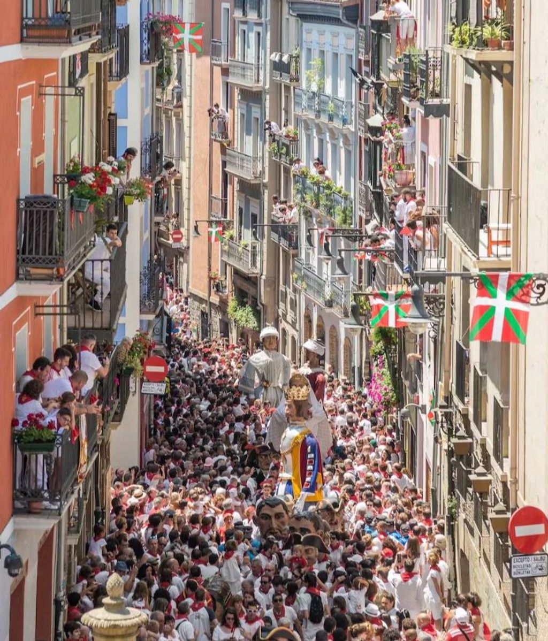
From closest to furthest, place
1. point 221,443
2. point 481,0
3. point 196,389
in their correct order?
point 481,0 → point 221,443 → point 196,389

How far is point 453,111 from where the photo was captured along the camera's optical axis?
34.2 meters

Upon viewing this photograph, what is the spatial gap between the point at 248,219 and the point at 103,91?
41.5 meters

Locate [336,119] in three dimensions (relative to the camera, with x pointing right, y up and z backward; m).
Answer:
(1.98, 6.35, -63.22)

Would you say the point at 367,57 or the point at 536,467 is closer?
the point at 536,467

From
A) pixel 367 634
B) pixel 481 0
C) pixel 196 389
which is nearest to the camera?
pixel 367 634

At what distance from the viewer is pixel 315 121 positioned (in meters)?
66.7

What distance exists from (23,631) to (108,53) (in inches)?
511

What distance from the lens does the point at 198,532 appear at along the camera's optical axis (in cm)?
3000

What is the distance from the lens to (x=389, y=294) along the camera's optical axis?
31.6 meters

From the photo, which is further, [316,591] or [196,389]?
[196,389]

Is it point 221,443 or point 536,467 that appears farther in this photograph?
point 221,443

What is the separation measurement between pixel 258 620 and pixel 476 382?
23.9ft

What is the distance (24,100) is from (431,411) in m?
15.8

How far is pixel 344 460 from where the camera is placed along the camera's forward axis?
40562 millimetres

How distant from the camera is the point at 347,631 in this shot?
23.5m

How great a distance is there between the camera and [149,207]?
5225cm

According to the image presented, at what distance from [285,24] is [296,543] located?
46.0m

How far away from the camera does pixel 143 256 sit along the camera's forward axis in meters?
48.3

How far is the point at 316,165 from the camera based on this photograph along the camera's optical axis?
2500 inches

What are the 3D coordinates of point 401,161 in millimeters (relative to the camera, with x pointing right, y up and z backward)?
(2883, 3584, -45281)

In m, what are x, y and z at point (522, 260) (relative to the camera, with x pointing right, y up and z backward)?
(3.10, 0.75, -24.97)

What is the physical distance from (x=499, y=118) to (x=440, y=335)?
9529mm
